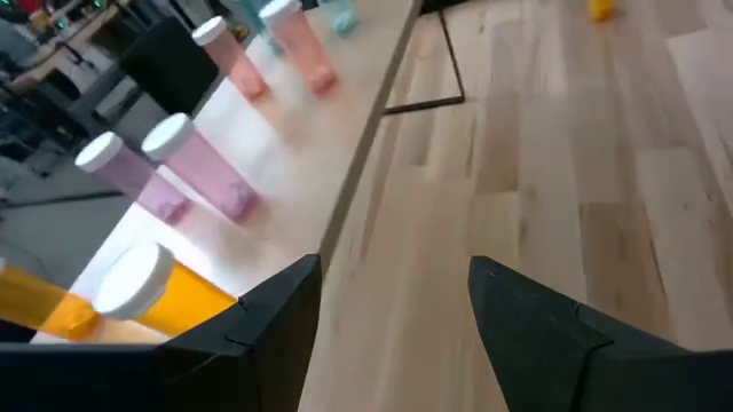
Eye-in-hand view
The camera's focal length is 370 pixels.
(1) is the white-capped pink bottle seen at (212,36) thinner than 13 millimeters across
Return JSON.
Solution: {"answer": false}
